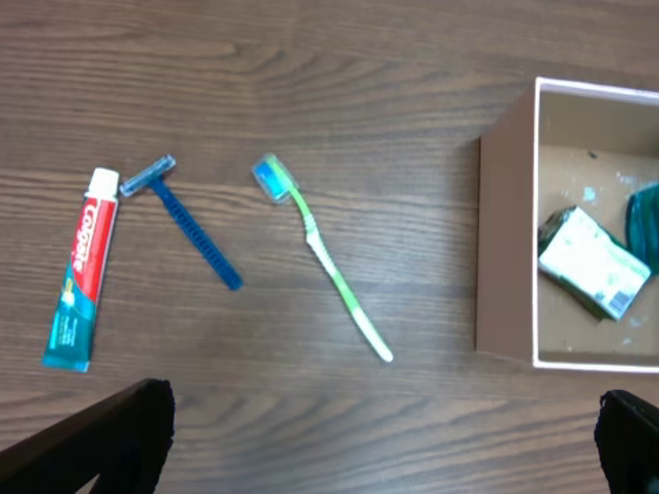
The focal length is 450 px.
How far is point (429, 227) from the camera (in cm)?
37.3
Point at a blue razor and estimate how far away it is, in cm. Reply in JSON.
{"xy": [148, 177], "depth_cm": 33.1}
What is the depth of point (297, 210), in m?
0.359
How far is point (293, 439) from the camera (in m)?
0.334
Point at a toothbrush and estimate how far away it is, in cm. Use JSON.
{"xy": [273, 177], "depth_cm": 34.8}
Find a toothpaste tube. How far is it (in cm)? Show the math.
Pixel: (69, 347)
Edges: (64, 367), (100, 167)
Apparent size = √((100 − 64)² + (367 − 167)²) = 203 px
Physical size ≈ 14.5 cm
Distance from the camera = focal length × physical size ÷ apparent size = 450 × 14.5 ÷ 203 = 32.1 cm
